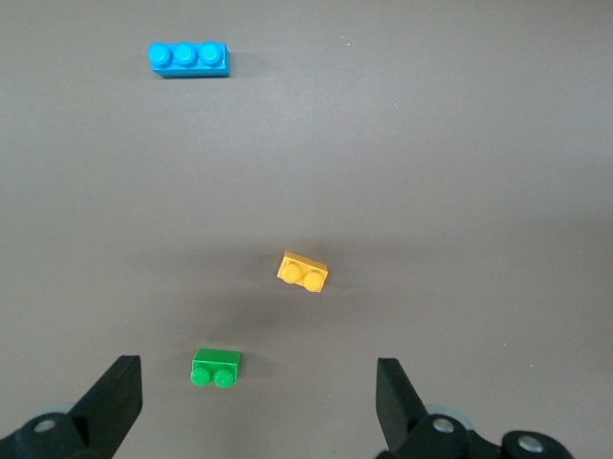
[request] Someone meant to say 'the right one' of the blue brick seen at x=181, y=59 and the yellow block seen at x=304, y=272, as the camera sees them, but said 'the left one' by mistake. Which did they intend, the yellow block seen at x=304, y=272 or the blue brick seen at x=181, y=59?
[reply] the yellow block
[request] Which side of the yellow block seen at x=304, y=272 would I tap, left or right as seen in the image, to move it closer to the blue brick seen at x=181, y=59?
[reply] right
[request] Should someone who says the green brick seen at x=215, y=365 appears left of the gripper in the wrist camera view be corrected?
[reply] no
